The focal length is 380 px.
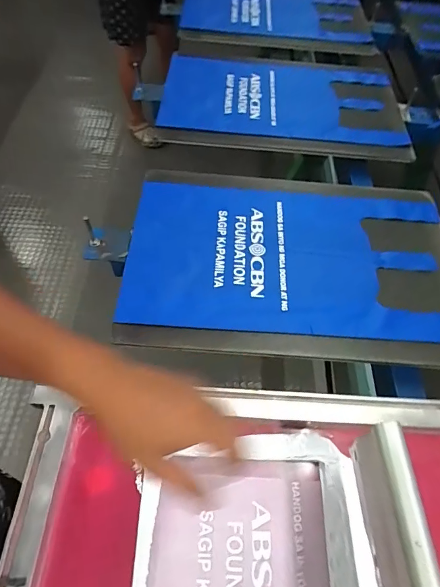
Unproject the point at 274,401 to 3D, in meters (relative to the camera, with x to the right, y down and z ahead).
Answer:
(0.074, 0.147, 0.515)

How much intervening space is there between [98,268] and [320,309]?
4.249ft

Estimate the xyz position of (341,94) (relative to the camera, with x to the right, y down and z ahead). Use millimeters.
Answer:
(325, -535, 1029)

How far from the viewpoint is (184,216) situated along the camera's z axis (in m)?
0.720

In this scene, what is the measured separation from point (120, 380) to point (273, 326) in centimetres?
35.3

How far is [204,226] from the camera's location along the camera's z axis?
715 mm

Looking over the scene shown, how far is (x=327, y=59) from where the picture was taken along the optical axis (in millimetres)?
1219

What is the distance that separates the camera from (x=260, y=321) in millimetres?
613

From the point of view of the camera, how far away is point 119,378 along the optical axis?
0.977 feet

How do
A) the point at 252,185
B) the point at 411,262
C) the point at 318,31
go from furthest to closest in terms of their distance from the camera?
the point at 318,31
the point at 252,185
the point at 411,262

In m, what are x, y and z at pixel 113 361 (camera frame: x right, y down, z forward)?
(-0.086, 0.056, 0.309)

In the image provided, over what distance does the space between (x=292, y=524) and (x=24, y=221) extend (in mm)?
1766

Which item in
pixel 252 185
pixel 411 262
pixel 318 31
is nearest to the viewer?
pixel 411 262

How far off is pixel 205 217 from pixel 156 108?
452 mm

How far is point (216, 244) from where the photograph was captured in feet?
2.293

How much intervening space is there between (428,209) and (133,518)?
30.23 inches

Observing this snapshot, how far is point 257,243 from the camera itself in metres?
0.710

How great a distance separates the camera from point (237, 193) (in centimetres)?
77.7

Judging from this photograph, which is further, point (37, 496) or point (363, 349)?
point (363, 349)

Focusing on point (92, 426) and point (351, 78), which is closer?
point (92, 426)

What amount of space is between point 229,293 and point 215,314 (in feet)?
0.156

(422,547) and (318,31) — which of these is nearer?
(422,547)

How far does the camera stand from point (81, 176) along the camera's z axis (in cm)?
205.6
